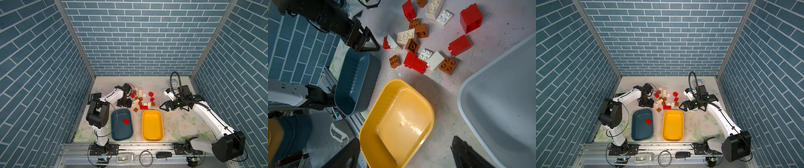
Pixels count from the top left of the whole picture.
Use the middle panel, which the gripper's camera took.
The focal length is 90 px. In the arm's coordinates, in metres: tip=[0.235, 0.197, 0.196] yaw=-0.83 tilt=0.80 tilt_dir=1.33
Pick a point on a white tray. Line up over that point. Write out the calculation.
White tray: at (500, 102)
Where the gripper would land: (431, 122)
Offset right in the picture ≈ 0.128 m
Offset up in the picture ≈ 0.040 m
Picture right, in the arm's axes = (cos(yaw), sin(yaw)) = (cos(-0.83), sin(-0.83)) = (0.675, -0.738)
Picture up, in the arm's axes = (-sin(yaw), cos(yaw)) = (0.738, 0.675)
Move = offset right × picture right + offset up × picture up = 0.128 × (0.675, -0.738) + 0.040 × (0.738, 0.675) = (0.116, -0.067) m
Target = tip + move = (0.235, 0.197) + (0.116, -0.067) = (0.351, 0.130) m
Distance to move = √(0.116² + (-0.067)²) = 0.134 m
Lined up before the move (within 0.02 m)? 0.134 ≥ 0.02, so no
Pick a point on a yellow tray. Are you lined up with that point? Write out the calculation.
Yellow tray: at (398, 116)
Where the gripper would land: (431, 122)
Offset right in the picture ≈ -0.122 m
Offset up in the picture ≈ 0.000 m
Picture right, in the arm's axes = (cos(yaw), sin(yaw)) = (cos(-0.83), sin(-0.83)) = (0.675, -0.738)
Picture up, in the arm's axes = (-sin(yaw), cos(yaw)) = (0.738, 0.675)
Move = offset right × picture right + offset up × picture up = -0.122 × (0.675, -0.738) + 0.000 × (0.738, 0.675) = (-0.082, 0.090) m
Target = tip + move = (0.235, 0.197) + (-0.082, 0.090) = (0.153, 0.287) m
Distance to move = √((-0.082)² + 0.090²) = 0.122 m
Lined up (within 0.02 m)? 0.122 ≥ 0.02, so no
